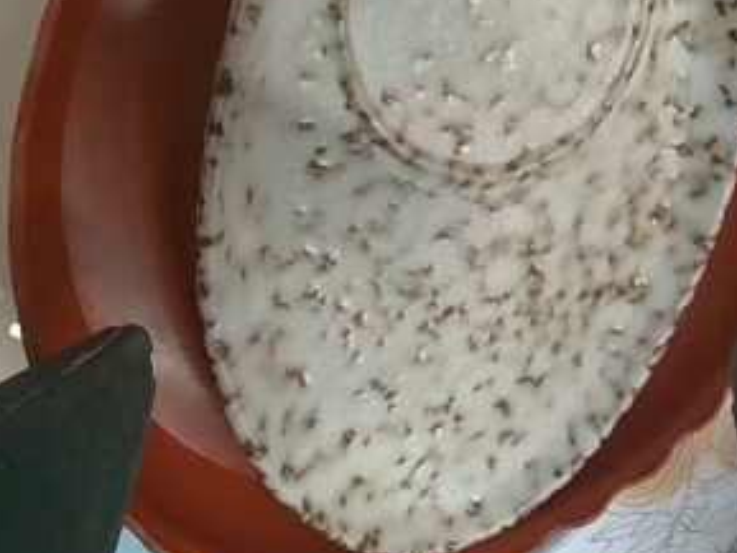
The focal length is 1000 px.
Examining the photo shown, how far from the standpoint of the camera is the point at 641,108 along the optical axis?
197mm

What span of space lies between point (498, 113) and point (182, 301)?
0.217ft

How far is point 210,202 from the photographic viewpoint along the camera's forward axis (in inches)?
6.10

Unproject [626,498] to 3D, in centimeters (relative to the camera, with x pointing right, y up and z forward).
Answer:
(7.2, -6.2, 27.7)

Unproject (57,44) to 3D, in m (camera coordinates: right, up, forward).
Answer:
(-0.041, 0.031, 0.136)

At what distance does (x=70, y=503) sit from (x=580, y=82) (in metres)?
0.117

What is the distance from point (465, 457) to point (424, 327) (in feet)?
0.118

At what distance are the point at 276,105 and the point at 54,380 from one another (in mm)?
60

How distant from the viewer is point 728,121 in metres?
0.198

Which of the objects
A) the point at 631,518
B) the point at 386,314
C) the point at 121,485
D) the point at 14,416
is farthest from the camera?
the point at 631,518

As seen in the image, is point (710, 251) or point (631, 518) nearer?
point (710, 251)

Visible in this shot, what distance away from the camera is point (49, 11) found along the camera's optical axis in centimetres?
13.1

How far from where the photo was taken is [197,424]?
188 mm

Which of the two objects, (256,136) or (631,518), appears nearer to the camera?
(256,136)

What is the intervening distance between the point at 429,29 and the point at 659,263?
0.078m

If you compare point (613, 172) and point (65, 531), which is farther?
point (613, 172)

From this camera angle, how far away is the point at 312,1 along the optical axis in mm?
157

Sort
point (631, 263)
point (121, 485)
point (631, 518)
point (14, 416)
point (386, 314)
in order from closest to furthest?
point (14, 416), point (121, 485), point (386, 314), point (631, 263), point (631, 518)

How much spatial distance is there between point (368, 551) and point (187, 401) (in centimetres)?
5.1

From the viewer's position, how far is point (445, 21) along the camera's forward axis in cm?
17.0

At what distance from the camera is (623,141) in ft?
0.648

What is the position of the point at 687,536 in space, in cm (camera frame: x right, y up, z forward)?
(9.6, -7.8, 29.7)

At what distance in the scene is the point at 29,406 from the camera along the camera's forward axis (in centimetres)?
11.4
